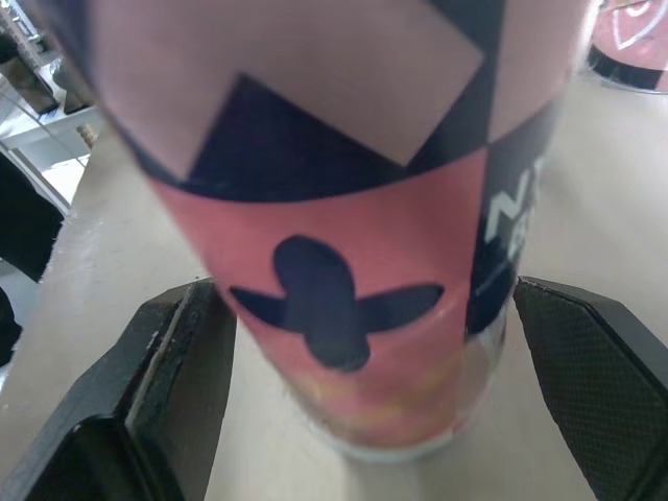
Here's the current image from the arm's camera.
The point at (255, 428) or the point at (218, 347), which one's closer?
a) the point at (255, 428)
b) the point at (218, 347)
b
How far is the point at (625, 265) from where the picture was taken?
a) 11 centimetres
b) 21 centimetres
a
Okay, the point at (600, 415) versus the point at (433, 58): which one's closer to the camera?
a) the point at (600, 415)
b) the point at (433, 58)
b
